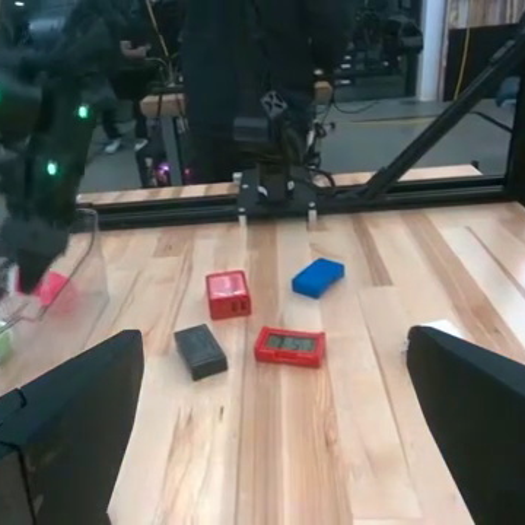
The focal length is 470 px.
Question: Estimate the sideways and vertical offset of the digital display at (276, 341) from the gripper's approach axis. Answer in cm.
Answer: Right: 2.4 cm and down: 16.9 cm

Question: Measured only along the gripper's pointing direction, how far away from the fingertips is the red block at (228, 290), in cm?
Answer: 38.7 cm

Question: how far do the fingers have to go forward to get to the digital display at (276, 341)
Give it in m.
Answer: 0.309 m

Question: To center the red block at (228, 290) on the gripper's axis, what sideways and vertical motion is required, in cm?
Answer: Left: 2.4 cm and down: 14.8 cm

